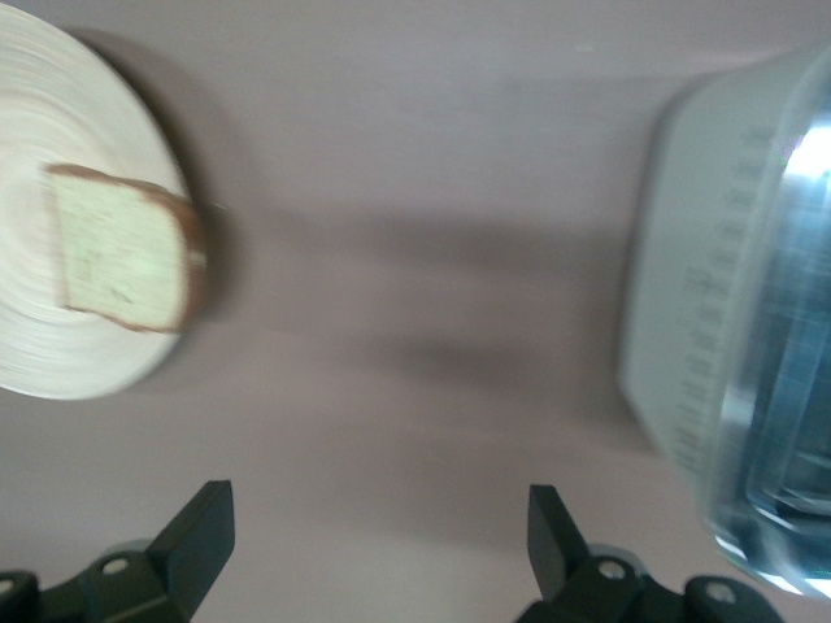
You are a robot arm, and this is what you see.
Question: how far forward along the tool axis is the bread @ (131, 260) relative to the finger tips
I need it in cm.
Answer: 23.0 cm

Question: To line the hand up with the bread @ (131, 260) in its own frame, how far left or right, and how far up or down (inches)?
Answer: 8.1 in left; 2.9 in up

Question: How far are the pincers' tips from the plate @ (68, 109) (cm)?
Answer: 39.6 cm

